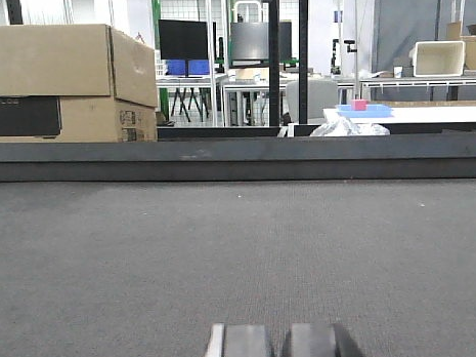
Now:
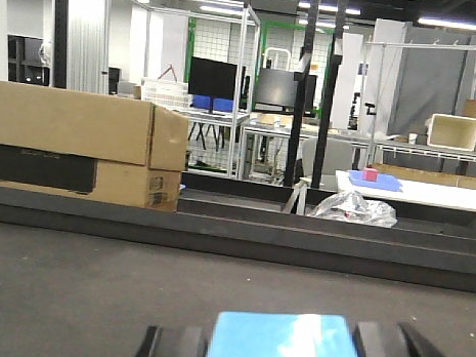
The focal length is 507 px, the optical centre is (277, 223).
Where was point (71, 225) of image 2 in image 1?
[43, 174]
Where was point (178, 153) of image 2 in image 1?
[147, 86]
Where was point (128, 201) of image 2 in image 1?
[99, 138]
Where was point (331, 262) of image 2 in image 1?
[326, 169]
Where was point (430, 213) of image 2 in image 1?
[426, 130]
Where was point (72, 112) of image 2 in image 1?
[22, 49]
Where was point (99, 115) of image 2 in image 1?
[52, 48]
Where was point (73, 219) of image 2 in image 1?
[44, 167]
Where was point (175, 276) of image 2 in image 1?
[160, 202]
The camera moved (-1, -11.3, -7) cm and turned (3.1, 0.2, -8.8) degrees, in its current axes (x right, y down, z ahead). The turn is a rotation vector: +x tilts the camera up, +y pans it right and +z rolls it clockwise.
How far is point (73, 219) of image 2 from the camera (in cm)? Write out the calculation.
In image 1: (44, 167)
Lens distortion: small
Corrected for the turn = (44, 167) rotated by (-3.1, -0.2, 8.8) degrees = (53, 160)
Shift in y = 160 - 219 = -59 px
Pixels from centre = 160 - 223 = -63 px
Depth = (focal length * move down - pixels from centre * move ahead) / shift = (507 * (-11.3) - (-63) * (-7)) / (-59) = (-5729.1 - 441) / (-59) = -6170.1 / (-59) = 104.6 cm
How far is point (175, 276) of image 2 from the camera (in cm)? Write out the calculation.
In image 1: (160, 202)
Lens distortion: small
Corrected for the turn = (160, 202) rotated by (-3.1, -0.2, 8.8) degrees = (161, 212)
Shift in y = 212 - 276 = -64 px
Pixels from centre = 212 - 223 = -11 px
Depth = (focal length * move down - pixels from centre * move ahead) / shift = (507 * (-11.3) - (-11) * (-7)) / (-64) = (-5729.1 - 77) / (-64) = -5806.1 / (-64) = 90.7 cm
